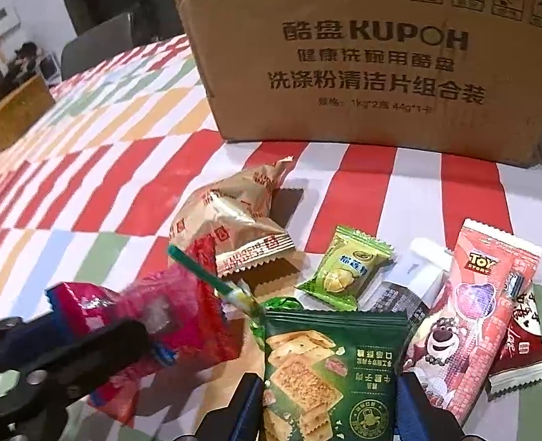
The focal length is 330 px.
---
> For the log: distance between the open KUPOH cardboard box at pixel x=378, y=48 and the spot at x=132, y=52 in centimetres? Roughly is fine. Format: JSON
{"value_cm": 74}
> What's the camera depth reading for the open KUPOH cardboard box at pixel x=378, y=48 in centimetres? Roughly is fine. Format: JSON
{"value_cm": 17}
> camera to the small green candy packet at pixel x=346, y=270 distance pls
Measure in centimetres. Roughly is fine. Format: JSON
{"value_cm": 14}
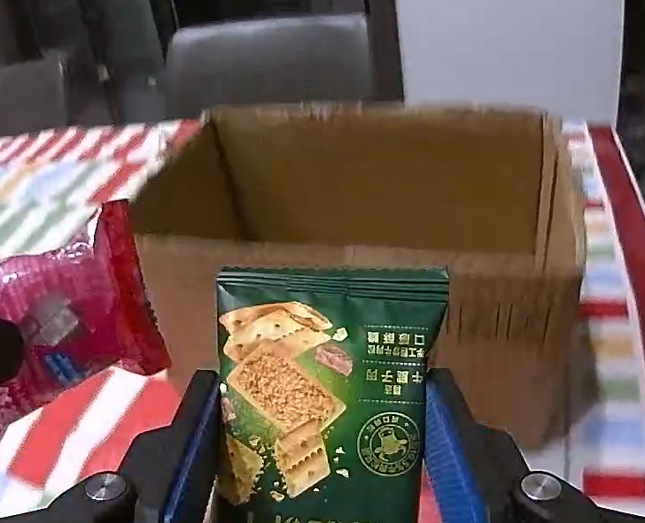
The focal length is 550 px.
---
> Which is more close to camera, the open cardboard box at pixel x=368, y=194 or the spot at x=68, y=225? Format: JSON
{"value": "open cardboard box at pixel x=368, y=194"}
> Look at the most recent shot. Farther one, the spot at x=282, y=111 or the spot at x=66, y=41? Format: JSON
{"value": "spot at x=66, y=41"}
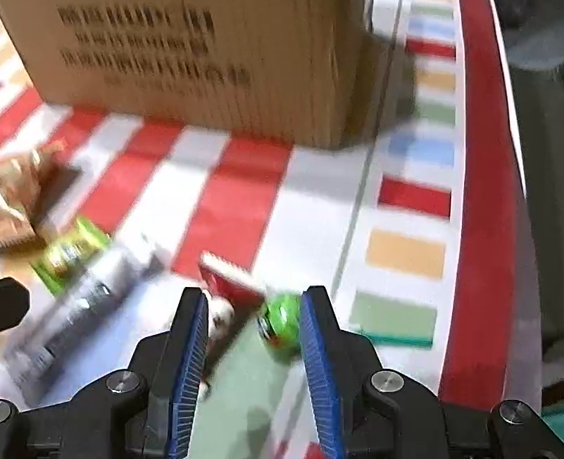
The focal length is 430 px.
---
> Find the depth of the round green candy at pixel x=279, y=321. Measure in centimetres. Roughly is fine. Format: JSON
{"value_cm": 17}
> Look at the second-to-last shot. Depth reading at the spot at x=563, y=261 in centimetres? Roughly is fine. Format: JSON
{"value_cm": 24}
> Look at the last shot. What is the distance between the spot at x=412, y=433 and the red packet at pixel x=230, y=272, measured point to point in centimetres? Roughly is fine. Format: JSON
{"value_cm": 14}
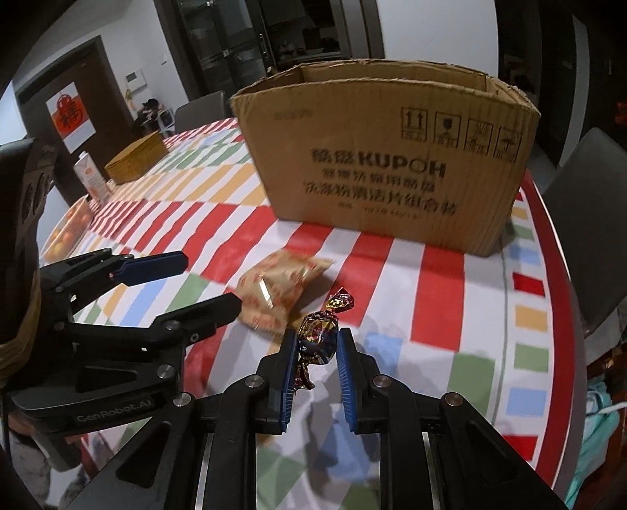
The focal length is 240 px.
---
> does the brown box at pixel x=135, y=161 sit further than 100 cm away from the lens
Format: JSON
{"value": false}
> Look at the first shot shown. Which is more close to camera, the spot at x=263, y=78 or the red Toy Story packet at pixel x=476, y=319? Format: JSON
{"value": "red Toy Story packet at pixel x=476, y=319"}
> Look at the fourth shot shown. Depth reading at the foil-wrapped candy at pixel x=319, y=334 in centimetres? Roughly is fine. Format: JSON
{"value_cm": 11}
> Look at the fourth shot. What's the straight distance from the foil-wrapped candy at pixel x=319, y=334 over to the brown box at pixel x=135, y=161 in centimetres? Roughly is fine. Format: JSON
{"value_cm": 77}
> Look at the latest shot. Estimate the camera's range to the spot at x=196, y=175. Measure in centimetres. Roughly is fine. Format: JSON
{"value_cm": 42}
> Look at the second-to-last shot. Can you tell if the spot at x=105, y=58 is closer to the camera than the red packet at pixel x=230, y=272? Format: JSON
{"value": false}
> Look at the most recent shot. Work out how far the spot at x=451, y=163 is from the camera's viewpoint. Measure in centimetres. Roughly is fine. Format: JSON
{"value_cm": 13}
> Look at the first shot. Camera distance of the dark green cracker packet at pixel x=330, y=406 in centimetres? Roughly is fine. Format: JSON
{"value_cm": 10}
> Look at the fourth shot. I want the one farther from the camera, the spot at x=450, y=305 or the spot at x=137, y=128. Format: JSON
{"value": "spot at x=137, y=128"}
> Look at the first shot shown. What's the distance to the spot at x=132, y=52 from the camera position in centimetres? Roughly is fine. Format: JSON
{"value_cm": 70}
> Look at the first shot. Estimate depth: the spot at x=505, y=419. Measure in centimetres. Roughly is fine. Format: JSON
{"value_cm": 9}
